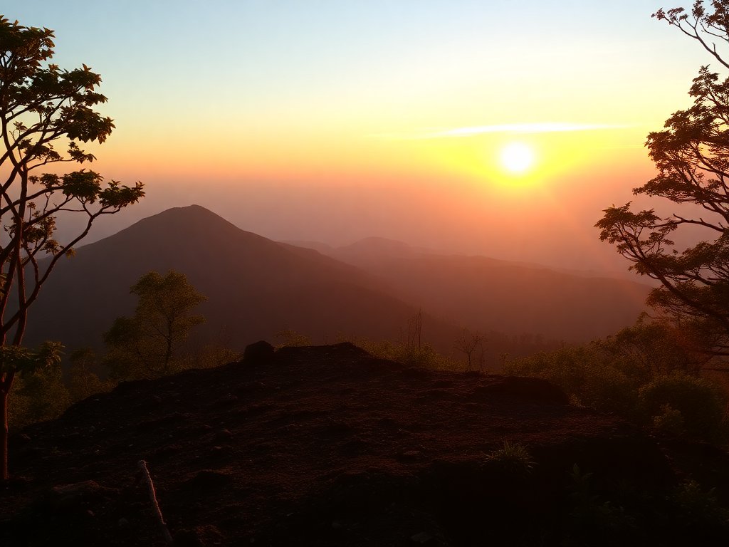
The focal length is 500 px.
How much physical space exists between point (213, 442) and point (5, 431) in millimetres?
3809

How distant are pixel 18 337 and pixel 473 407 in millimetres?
9436

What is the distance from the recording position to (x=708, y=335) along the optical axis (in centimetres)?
1612

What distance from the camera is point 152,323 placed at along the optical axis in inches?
1241

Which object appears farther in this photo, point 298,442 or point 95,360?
point 95,360

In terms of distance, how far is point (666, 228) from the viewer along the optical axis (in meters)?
14.6

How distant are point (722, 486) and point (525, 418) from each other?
12.7 ft

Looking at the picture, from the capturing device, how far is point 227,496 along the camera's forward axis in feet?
27.2

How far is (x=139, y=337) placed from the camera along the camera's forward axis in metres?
32.2

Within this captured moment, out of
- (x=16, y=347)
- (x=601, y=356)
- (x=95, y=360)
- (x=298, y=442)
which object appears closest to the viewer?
(x=16, y=347)

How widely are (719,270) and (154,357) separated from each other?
3108 centimetres

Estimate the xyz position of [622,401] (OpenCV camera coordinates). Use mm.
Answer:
(10465, 5182, 20117)

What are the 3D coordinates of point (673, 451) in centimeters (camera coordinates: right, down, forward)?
(676, 390, 1081)

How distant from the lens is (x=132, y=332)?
31.8 metres

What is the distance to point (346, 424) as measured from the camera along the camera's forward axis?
10.7 meters

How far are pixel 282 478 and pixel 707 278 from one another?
1293 cm

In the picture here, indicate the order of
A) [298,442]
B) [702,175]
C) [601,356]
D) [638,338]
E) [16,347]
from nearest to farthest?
[16,347] → [298,442] → [702,175] → [638,338] → [601,356]

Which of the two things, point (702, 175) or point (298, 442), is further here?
point (702, 175)

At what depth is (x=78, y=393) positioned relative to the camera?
43.9 meters

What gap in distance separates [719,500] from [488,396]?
16.2 ft

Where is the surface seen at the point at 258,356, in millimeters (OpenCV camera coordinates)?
(-3498, 2754, 16853)

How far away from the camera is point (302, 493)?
7948mm

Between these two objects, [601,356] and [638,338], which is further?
[601,356]
